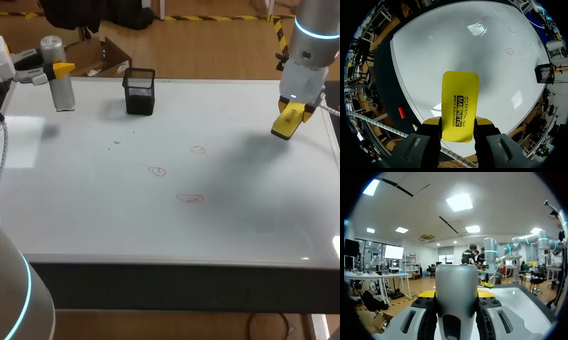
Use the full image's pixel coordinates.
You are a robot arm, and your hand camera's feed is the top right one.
* **width of the eraser at pixel x=459, y=105 in scene (cm):** 4.4
